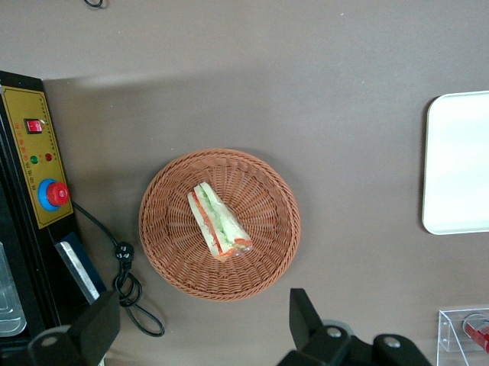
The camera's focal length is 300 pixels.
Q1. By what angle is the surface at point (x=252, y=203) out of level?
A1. 2 degrees

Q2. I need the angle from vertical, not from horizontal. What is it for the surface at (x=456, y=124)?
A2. 90 degrees

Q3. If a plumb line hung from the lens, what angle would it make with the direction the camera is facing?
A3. 11 degrees

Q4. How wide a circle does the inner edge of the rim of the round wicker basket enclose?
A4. 10.8 inches

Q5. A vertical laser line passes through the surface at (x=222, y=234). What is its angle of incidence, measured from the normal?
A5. 43 degrees

